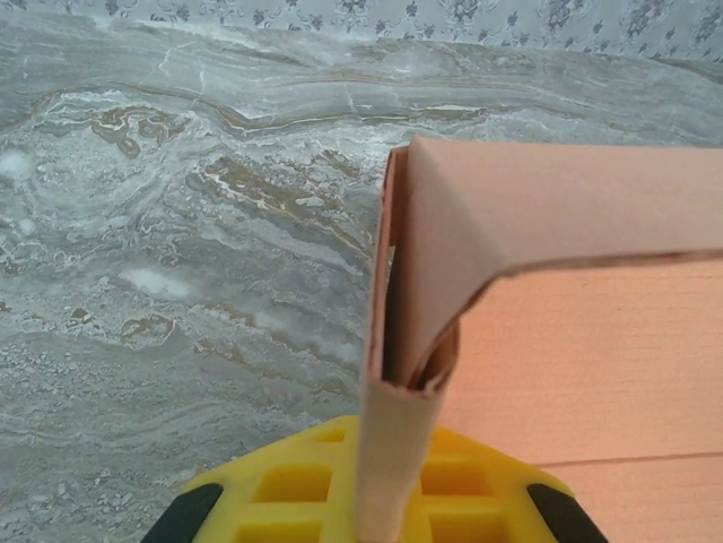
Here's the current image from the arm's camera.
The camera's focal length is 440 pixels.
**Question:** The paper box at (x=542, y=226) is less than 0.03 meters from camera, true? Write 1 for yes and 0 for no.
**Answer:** 0

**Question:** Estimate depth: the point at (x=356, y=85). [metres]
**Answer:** 0.349 meters

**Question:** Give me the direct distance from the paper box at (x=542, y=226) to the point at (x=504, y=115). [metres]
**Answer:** 0.358 meters

